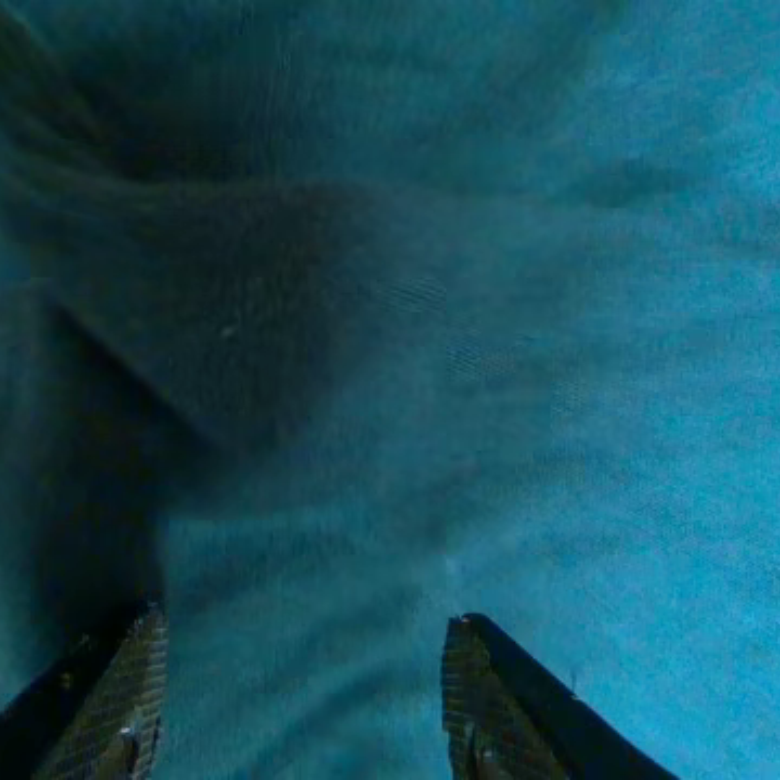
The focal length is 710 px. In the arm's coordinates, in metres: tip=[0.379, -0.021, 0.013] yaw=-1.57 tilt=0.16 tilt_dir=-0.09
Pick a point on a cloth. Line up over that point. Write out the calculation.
Cloth: pixel (417, 313)
Spot straight below the gripper: (302, 556)
Gap right in the picture ≈ 0.017 m
Gap up in the picture ≈ 0.040 m
Picture right, in the arm's axes = (cos(yaw), sin(yaw)) = (cos(-1.57), sin(-1.57)) = (0.001, -1.000)
Picture up, in the arm's axes = (-sin(yaw), cos(yaw)) = (1.000, 0.001)
Move = gap right · picture right + gap up · picture up = 0.017 · (0.001, -1.000) + 0.040 · (1.000, 0.001) = (0.040, -0.017) m
New position = tip + move = (0.379, -0.021) + (0.040, -0.017) = (0.419, -0.038) m
Length of the move = √(0.040² + (-0.017)²) = 0.043 m
Lined up before the move (within 0.02 m)? 0.043 ≥ 0.02, so no
